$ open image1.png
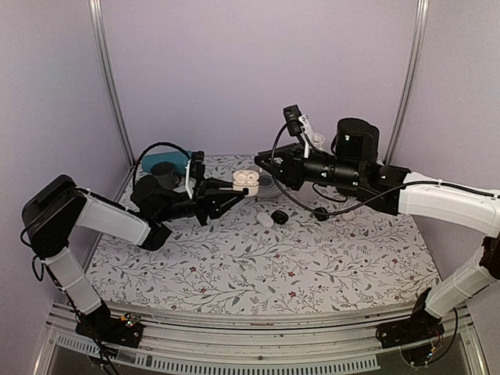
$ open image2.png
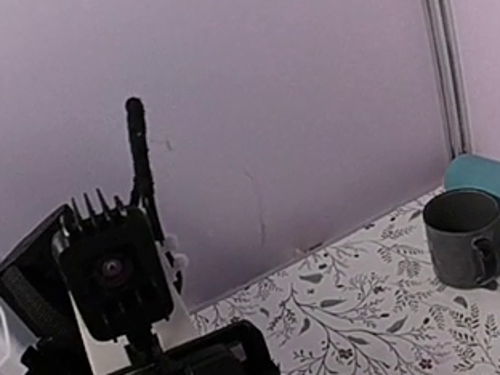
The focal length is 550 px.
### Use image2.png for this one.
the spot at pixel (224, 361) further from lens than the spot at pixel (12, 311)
No

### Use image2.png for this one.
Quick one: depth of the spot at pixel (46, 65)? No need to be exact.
Approx. 61 cm

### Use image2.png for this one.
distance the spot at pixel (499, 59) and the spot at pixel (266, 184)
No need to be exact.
Approx. 38 cm

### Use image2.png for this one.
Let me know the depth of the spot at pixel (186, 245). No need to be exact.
Approx. 76 cm

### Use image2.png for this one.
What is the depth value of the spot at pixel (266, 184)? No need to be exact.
Approx. 78 cm

